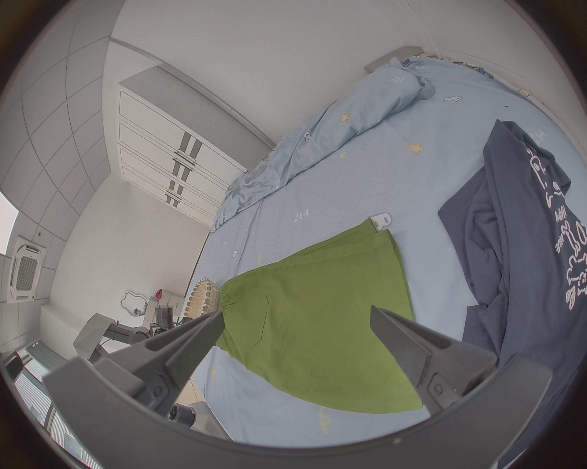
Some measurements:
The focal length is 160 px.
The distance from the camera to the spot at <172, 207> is 86.2 inches.
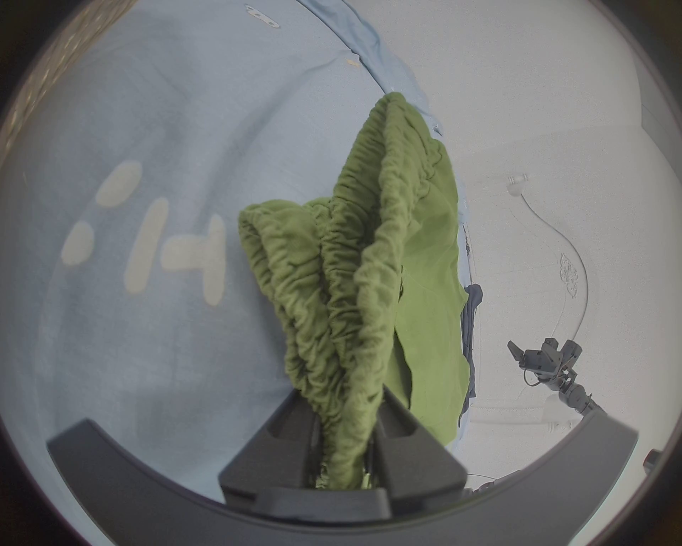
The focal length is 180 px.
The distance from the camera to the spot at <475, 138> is 42.7 inches.
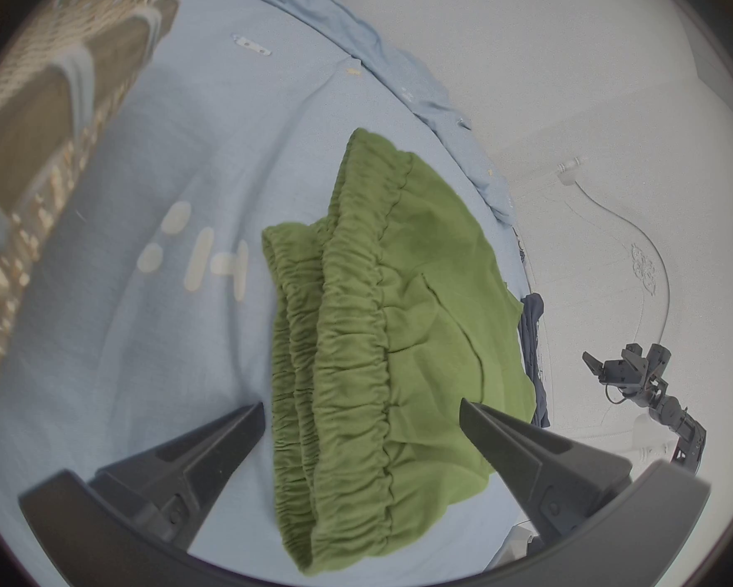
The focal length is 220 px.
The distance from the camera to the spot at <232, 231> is 3.4 inches.
